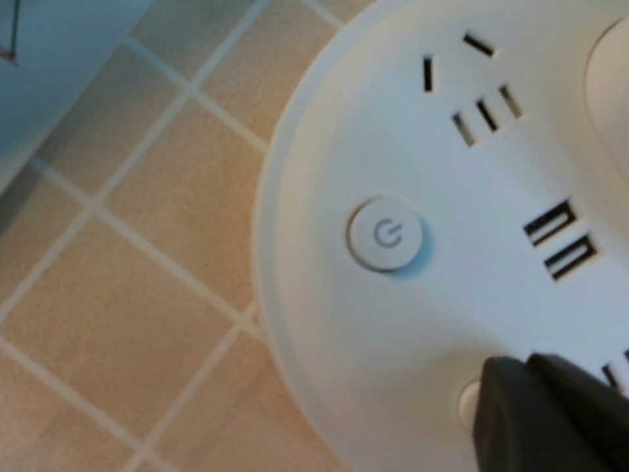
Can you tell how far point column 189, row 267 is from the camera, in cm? About 14.9 centimeters from the camera.
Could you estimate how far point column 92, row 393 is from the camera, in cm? Depth: 14.2 centimeters.
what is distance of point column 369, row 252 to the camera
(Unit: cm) Looks like 12.2 centimeters.
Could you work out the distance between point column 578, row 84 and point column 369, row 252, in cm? 6.1 centimeters
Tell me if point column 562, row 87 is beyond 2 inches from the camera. Yep
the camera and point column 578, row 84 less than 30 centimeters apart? Yep
